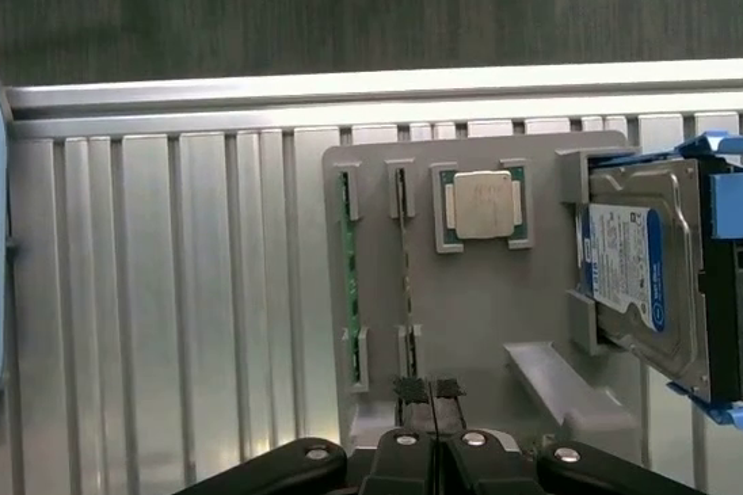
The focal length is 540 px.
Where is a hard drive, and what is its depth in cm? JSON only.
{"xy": [669, 285], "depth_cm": 24.0}
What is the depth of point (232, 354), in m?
0.367
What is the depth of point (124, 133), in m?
0.365
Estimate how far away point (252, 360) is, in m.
0.367
